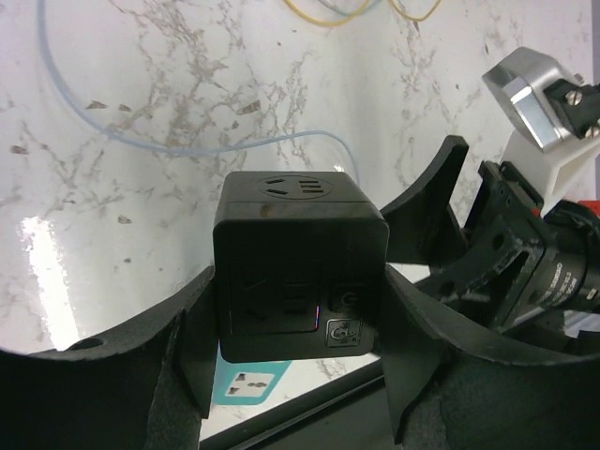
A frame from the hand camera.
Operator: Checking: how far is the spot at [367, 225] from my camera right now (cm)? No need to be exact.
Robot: The spot at [367, 225] sits about 12 cm away.
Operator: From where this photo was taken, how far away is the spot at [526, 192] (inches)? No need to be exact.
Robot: It's roughly 7 in from the lens.
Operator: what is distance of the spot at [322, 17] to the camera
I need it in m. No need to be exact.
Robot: Close to 0.37 m.
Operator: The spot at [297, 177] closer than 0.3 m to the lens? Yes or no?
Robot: Yes.
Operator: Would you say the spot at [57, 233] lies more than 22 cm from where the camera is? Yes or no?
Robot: Yes.
